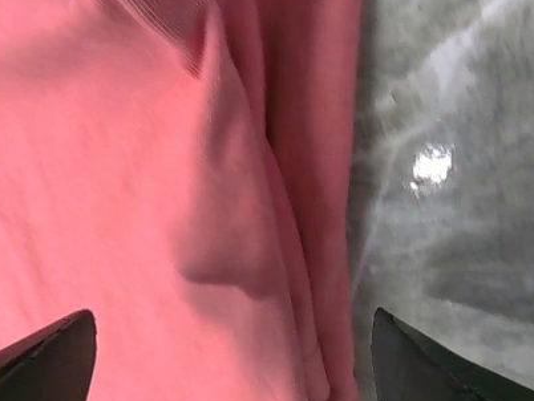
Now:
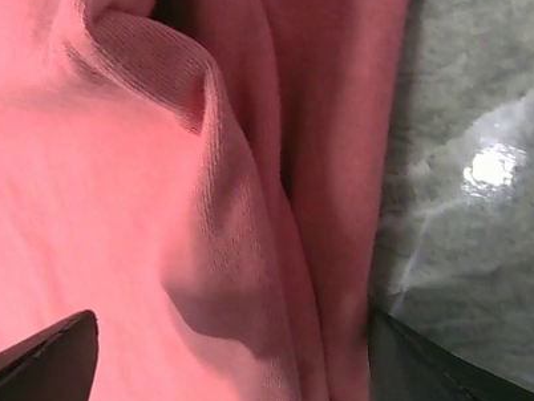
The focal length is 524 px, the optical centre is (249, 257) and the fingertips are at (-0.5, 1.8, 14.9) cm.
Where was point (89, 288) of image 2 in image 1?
[75, 262]
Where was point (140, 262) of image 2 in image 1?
[130, 224]
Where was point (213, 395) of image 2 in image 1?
[208, 341]
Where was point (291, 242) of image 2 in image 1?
[277, 178]
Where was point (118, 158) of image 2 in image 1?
[108, 118]
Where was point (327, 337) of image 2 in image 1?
[312, 271]
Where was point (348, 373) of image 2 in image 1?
[333, 304]
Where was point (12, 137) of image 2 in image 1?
out of view
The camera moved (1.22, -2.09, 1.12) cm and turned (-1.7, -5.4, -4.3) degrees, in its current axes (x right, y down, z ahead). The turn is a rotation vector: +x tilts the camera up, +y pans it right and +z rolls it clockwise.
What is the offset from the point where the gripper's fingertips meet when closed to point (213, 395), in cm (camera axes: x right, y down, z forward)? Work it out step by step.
Same point in image 1: (208, 341)
Lens distortion: small
With the camera's turn undone = (208, 341) rotated by (1.7, 5.4, 4.3) degrees = (252, 323)
Shift in y = 323 − 395 = -72 px
Pixels from centre = 323 − 257 = 66 px
Depth = (focal length × move down − pixels from centre × move ahead) ÷ shift = (524 × (-2.09) − 66 × 1.12) ÷ (-72) = (-1095.16 − 73.92) ÷ (-72) = -1169.08 ÷ (-72) = 16.2 cm
Right of the camera = (x − centre x) × depth ÷ focal length = (213 − 249) × 16.2 ÷ 524 = -1.1 cm
Down from the camera = (y − centre y) × depth ÷ focal length = (395 − 257) × 16.2 ÷ 524 = 4.3 cm
Offset = (right, down, depth) − fingertips = (-1.1, 4.3, 16.2) − (-0.5, 1.8, 14.9) = (-0.6, 2.5, 1.3) cm
Between the fingers? no
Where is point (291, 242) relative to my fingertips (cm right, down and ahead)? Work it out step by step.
Same point in image 1: (277, 178)
Lens distortion: small
With the camera's turn undone = (277, 178) rotated by (1.7, 5.4, 4.3) degrees = (334, 165)
Shift in y = 165 − 242 = -77 px
Pixels from centre = 165 − 257 = -92 px
Depth = (focal length × move down − pixels from centre × move ahead) ÷ shift = (524 × (-2.09) − (-92) × 1.12) ÷ (-77) = (-1095.16 − (-103.04)) ÷ (-77) = -992.12 ÷ (-77) = 12.9 cm
Right of the camera = (x − centre x) × depth ÷ focal length = (291 − 249) × 12.9 ÷ 524 = 1.0 cm
Down from the camera = (y − centre y) × depth ÷ focal length = (242 − 257) × 12.9 ÷ 524 = -0.4 cm
Offset = (right, down, depth) − fingertips = (1.0, -0.4, 12.9) − (-0.5, 1.8, 14.9) = (1.5, -2.2, -2.0) cm
Between the fingers? no
